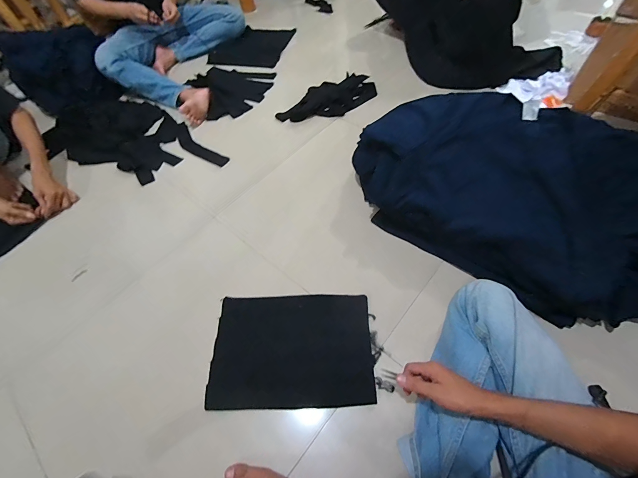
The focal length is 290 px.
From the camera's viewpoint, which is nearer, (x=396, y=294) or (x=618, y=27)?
(x=396, y=294)

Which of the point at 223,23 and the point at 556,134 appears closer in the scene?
the point at 556,134

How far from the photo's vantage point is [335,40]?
2.09 meters

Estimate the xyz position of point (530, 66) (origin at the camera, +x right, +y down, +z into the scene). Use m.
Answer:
(0.814, -0.664, 1.133)

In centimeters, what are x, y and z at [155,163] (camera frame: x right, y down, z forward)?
(-56.9, -26.2, 102.3)

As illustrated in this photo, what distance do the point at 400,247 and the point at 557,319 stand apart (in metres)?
0.36

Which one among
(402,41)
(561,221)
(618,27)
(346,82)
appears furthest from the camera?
(402,41)

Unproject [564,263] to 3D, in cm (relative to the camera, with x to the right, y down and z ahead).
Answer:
(51.7, 5.1, 62.0)

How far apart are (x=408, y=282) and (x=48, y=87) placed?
1.60m

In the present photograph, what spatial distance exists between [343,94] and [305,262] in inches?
28.41

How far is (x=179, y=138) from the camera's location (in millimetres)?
1092

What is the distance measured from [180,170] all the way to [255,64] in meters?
0.74

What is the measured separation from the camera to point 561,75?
3.505 feet

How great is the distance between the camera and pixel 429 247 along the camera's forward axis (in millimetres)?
751

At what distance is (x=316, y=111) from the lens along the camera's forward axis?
1.11 metres

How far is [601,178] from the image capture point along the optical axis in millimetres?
587

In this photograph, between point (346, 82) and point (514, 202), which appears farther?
point (346, 82)

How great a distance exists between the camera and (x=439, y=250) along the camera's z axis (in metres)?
0.74

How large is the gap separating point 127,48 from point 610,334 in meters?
1.88

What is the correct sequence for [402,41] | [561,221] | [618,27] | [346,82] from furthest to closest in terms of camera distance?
[402,41], [346,82], [618,27], [561,221]

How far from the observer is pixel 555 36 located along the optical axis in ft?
4.10

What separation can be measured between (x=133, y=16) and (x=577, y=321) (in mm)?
1835

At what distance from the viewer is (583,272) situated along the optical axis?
60.7 centimetres
